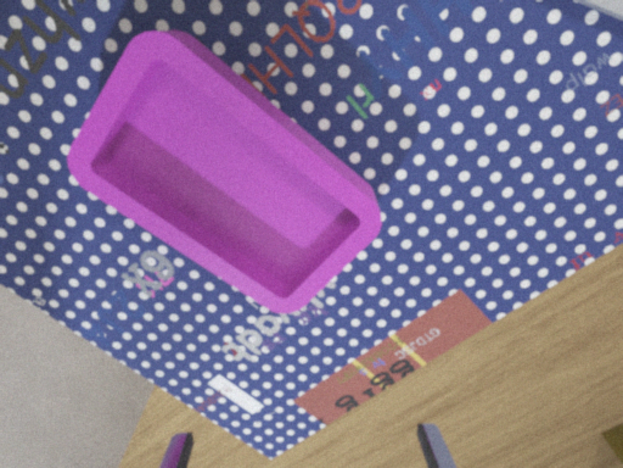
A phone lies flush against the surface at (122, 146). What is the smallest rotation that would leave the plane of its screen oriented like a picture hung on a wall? 90°.
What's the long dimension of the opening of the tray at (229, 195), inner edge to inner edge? 4.0 inches.
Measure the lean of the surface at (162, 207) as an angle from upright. 2°.
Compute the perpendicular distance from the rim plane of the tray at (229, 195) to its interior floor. 0.5 inches.
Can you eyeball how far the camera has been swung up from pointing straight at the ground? 27°.
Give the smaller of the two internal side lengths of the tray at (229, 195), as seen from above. 2.2 inches.
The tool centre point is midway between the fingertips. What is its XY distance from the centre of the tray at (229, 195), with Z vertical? 2.4 inches.
